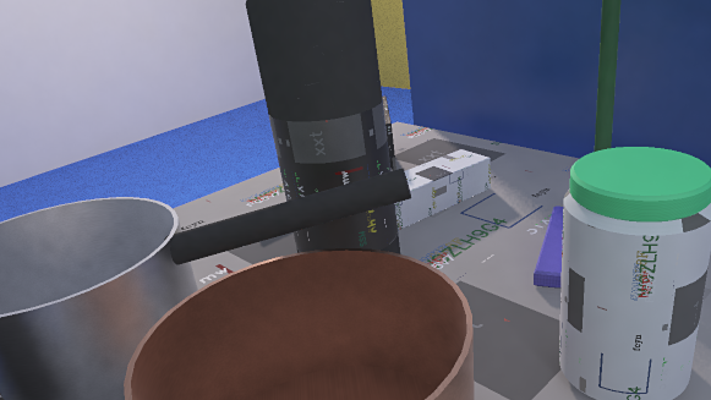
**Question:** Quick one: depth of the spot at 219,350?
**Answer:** ~36.8 cm

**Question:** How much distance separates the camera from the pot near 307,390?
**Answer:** ~39.3 cm

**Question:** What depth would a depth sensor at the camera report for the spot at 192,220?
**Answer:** ~68.7 cm

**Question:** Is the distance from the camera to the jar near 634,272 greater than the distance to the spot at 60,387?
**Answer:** no

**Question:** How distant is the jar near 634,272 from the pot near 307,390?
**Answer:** ~22.3 cm

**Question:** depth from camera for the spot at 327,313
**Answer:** ~39.3 cm

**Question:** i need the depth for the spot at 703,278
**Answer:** ~30.3 cm

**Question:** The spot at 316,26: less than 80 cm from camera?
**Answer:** yes

